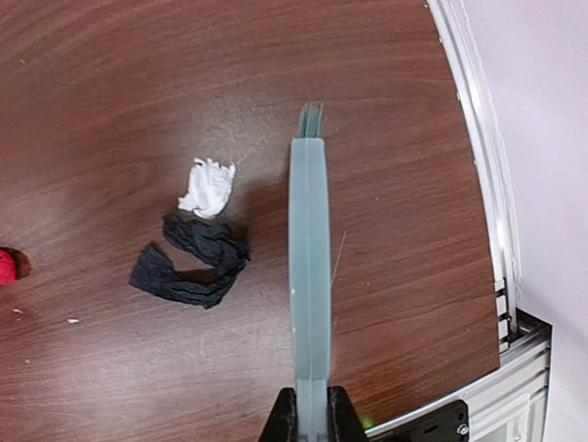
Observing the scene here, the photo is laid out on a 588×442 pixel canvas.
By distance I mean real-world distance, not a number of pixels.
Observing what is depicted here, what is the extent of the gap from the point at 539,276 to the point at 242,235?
29.1 centimetres

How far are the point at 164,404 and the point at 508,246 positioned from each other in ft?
1.150

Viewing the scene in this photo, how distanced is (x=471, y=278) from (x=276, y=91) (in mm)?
232

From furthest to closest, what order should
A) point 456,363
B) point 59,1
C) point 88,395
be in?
point 456,363
point 88,395
point 59,1

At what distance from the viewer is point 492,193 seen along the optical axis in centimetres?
28.0

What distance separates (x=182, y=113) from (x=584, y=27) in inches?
11.69

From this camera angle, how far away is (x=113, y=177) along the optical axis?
23.8 cm

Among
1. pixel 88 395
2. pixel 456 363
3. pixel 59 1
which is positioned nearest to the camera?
pixel 59 1

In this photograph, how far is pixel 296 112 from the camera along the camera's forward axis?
25.1 centimetres

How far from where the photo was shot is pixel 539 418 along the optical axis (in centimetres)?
32.6

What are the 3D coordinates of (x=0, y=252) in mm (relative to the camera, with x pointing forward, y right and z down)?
(218, -243, 26)

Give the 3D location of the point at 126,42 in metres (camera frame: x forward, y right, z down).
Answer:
(0.227, -0.131, -0.137)

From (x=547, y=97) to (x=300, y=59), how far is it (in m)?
0.196

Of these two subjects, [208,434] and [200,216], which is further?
[208,434]

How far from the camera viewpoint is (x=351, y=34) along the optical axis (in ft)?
0.820

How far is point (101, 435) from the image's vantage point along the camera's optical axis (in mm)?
257

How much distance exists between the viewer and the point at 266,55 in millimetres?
243

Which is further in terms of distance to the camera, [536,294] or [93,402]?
[536,294]

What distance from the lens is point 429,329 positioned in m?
0.286

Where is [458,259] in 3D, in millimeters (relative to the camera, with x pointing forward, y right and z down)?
(282, 143, 34)

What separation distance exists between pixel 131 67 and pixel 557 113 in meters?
0.328

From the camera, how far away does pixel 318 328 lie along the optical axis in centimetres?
8.1
